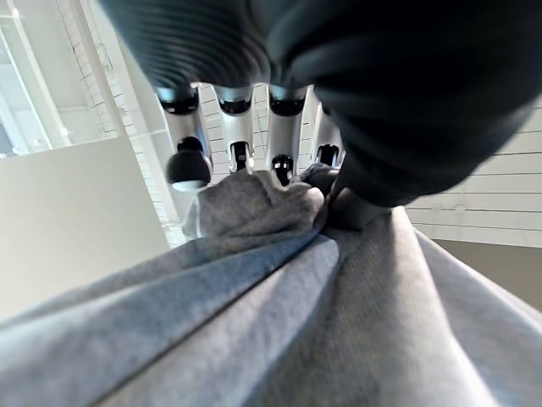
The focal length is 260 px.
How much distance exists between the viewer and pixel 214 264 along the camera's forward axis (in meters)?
0.071

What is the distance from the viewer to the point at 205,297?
0.063 m

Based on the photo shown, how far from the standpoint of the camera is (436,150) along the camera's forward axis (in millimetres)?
60

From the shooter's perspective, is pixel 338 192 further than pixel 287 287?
Yes

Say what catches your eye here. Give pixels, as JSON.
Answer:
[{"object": "cloth", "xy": [255, 204]}]

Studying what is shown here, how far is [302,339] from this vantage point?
0.198 feet

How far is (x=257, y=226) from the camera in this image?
0.082 metres

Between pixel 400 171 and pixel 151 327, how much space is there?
68 mm

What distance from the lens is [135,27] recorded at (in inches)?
2.42

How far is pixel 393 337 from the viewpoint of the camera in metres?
0.058

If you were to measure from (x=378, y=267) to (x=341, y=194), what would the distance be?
1.07 inches

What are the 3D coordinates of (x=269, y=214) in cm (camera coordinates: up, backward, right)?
(0.1, -8.3, -0.2)

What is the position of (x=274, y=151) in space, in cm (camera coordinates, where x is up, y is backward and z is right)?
(3.7, -14.5, -0.1)

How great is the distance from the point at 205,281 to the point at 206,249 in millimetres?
16

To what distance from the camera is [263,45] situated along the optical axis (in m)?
0.066

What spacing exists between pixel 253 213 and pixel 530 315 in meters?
0.078

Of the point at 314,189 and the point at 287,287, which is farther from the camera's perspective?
the point at 314,189
